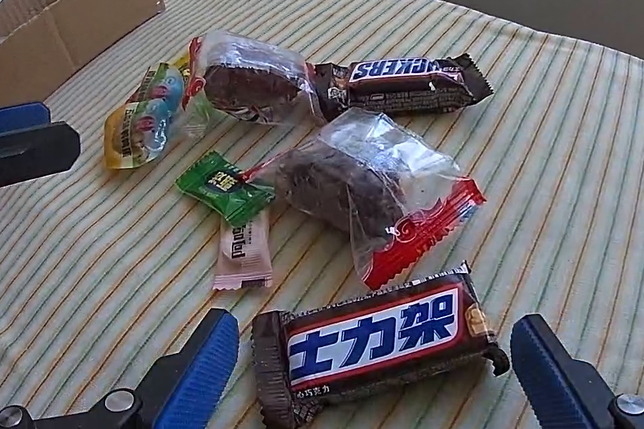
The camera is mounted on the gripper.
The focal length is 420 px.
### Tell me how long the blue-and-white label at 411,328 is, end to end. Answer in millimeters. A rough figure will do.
51

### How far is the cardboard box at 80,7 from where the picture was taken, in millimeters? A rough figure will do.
219

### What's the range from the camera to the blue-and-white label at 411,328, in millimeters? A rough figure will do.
115

